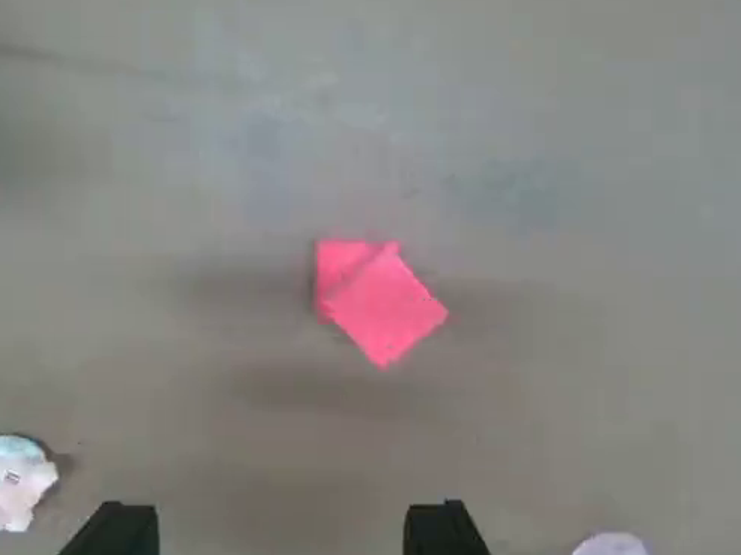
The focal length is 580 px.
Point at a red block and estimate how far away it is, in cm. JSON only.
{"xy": [369, 290], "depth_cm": 38.0}
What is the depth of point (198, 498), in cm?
54.7
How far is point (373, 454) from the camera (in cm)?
54.0
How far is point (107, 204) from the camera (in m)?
0.483
